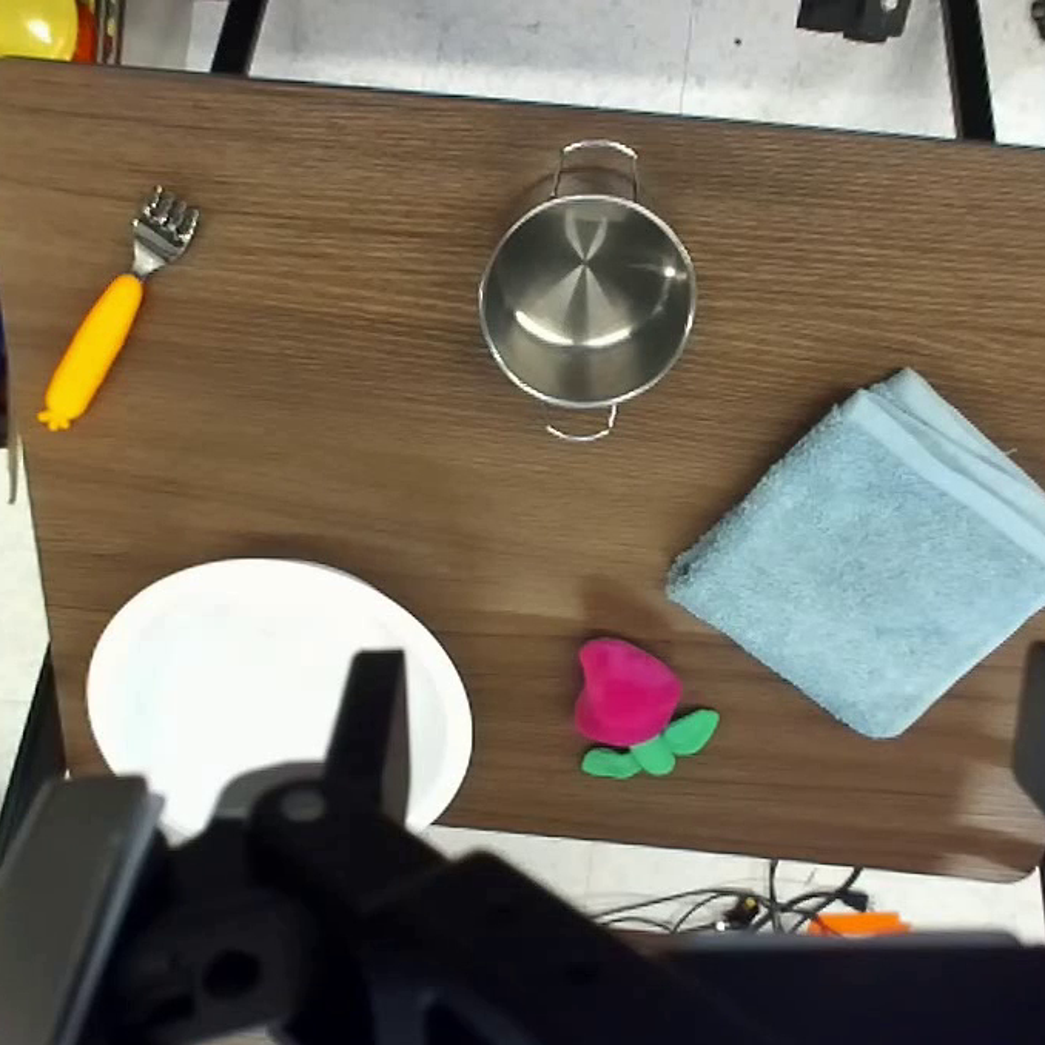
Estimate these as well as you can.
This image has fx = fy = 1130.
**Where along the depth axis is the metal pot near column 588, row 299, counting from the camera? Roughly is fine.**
roughly 55 cm

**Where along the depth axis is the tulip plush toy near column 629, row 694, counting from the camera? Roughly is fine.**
roughly 65 cm

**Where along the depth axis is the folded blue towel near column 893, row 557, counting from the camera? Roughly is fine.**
roughly 58 cm

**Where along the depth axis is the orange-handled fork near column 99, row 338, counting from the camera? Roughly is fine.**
roughly 57 cm

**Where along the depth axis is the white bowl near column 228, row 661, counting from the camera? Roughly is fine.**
roughly 66 cm

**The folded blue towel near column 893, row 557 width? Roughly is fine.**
roughly 17 cm

